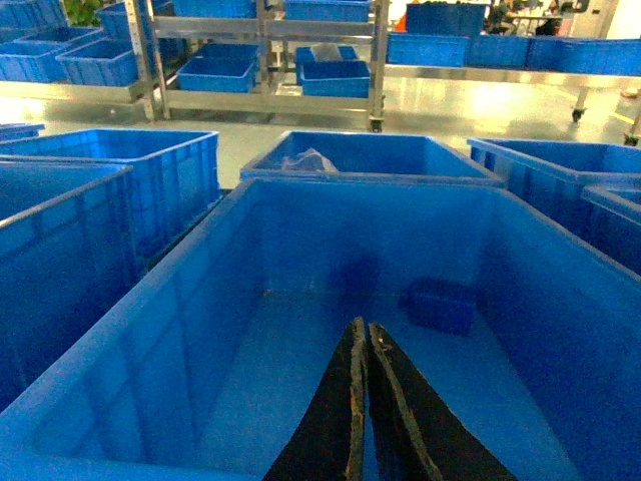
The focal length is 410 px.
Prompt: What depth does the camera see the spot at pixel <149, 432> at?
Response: 8.9 inches

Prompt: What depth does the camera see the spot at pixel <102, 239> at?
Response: 18.7 inches

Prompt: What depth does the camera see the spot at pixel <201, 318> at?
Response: 12.1 inches

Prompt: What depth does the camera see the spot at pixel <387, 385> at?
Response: 3.1 inches

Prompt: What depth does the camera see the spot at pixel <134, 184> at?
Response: 22.6 inches

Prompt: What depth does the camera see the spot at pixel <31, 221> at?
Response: 14.0 inches

